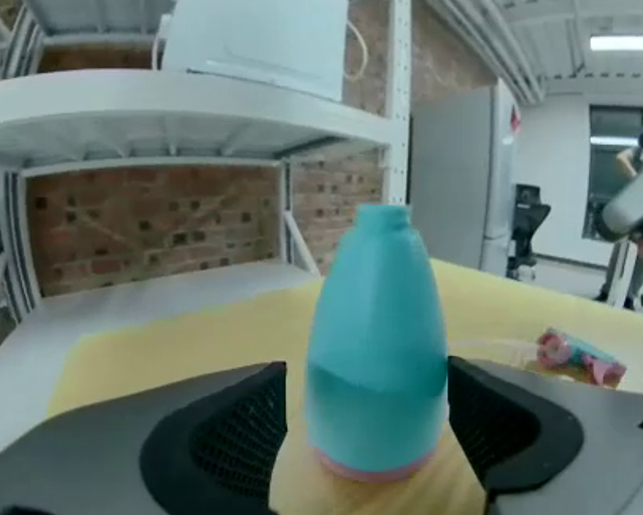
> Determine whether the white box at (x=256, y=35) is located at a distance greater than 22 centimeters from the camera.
yes
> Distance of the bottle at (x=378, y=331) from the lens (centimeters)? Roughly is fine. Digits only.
9
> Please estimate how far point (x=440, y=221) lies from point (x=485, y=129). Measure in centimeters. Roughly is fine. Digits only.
57
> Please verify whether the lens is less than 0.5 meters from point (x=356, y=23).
no
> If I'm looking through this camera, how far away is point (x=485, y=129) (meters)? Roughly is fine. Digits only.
0.95
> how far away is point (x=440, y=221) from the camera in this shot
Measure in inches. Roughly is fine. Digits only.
50
